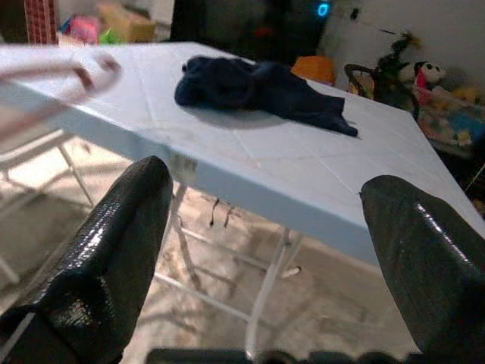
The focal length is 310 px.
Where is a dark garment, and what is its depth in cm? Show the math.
Location: (258, 88)
Edge pixels: (266, 112), (275, 62)
Apparent size = sqrt((275 - 266)^2 + (112 - 62)^2) = 51 px
Real size ≈ 8.2 cm
Depth = focal length * real size / apparent size = 310 * 8.2 / 51 = 49.8 cm
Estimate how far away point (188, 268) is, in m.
1.118
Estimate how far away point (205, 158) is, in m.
0.325
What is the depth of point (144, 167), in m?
0.090
